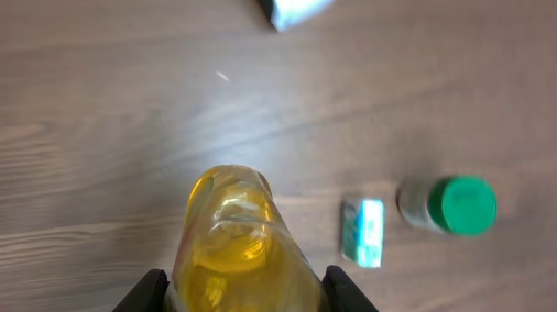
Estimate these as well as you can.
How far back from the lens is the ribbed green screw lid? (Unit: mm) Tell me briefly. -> Somewhere near 383 millimeters.
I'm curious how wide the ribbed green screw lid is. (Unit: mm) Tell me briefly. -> I'd say 74 millimeters.
